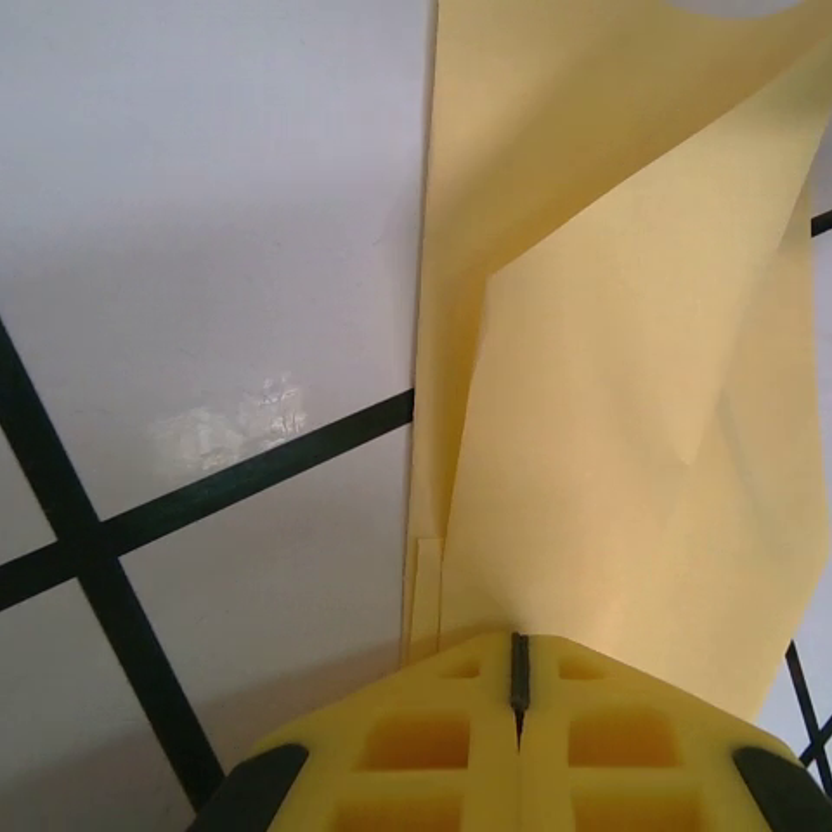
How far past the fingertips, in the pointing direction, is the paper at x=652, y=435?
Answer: about 3.1 cm
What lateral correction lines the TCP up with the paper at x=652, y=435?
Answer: right: 2.2 cm
